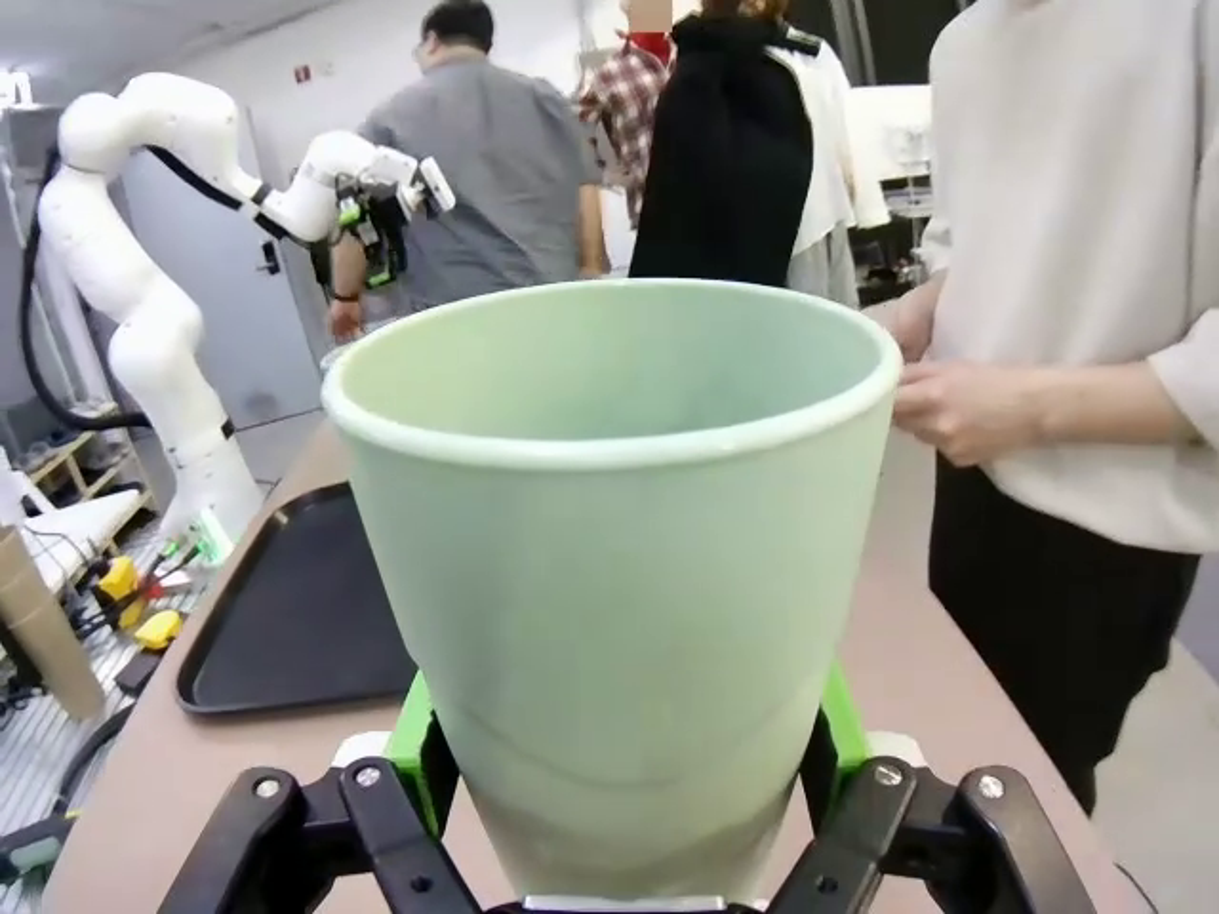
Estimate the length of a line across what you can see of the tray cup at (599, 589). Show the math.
Real size ≈ 6.1 cm
Edge pixels: (387, 589), (852, 589)
Apparent size = 852 - 387 = 465 px
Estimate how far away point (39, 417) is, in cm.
265.0
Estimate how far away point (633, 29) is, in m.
1.926
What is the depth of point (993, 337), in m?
0.487
